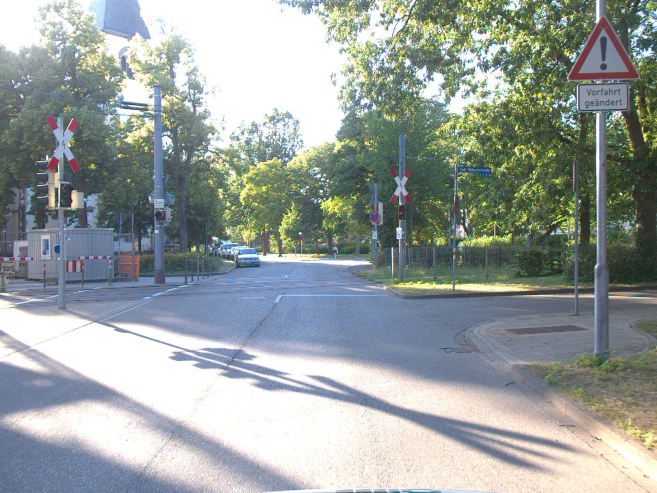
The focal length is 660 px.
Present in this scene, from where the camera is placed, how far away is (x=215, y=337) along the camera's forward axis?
11.7 meters

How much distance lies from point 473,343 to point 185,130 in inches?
1446

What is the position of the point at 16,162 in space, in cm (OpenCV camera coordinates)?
(-2010, -519, 4354)

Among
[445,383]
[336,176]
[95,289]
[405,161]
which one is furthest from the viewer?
[336,176]

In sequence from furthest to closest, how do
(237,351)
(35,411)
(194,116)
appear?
(194,116), (237,351), (35,411)

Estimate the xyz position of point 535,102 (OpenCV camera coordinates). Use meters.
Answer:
(5.47, -3.61, 17.31)

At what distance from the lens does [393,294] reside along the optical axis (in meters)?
20.6

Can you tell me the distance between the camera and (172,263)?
36.0 meters

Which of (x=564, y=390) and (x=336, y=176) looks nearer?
(x=564, y=390)

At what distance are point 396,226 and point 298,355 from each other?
31591 mm

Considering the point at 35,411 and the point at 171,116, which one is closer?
the point at 35,411

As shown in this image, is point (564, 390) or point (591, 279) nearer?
point (564, 390)

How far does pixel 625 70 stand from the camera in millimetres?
7344

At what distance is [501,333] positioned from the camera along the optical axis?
36.1ft

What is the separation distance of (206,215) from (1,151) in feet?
55.1

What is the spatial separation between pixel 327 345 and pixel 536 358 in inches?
129

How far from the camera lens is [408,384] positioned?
7478 mm

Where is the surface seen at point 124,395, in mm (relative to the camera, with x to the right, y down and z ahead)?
(-2190, 1520, 7219)

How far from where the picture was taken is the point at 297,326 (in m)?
13.0

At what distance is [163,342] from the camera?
448 inches

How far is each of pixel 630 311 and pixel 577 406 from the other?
8296 mm

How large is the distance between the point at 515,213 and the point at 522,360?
14733 millimetres

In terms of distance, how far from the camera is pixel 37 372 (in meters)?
8.83
